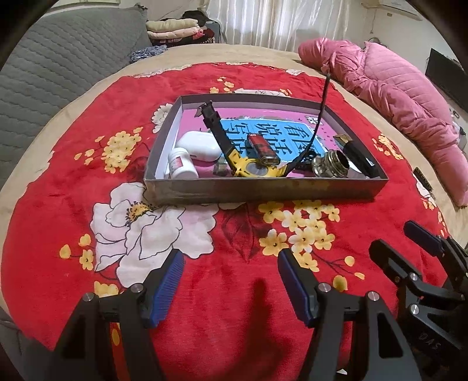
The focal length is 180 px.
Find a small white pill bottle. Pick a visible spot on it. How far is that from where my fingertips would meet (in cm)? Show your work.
Where the fingertips would meet: at (231, 251), depth ≈ 13.1 cm
Small white pill bottle: at (181, 166), depth ≈ 16.9 cm
Ahead = object depth − fingertip depth = 16.9 − 13.1 = 3.8 cm
Right of the fingertips ≈ -4.9 cm
Down from the fingertips ≈ -7.3 cm
Distance = √(ahead² + right² + down²) = √(3.8² + (-4.9)² + (-7.3)²) = 9.6 cm
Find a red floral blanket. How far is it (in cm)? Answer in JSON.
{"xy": [85, 229], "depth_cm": 14.9}
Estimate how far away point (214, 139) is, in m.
0.21
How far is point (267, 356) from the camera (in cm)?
10.2
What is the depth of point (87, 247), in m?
0.14
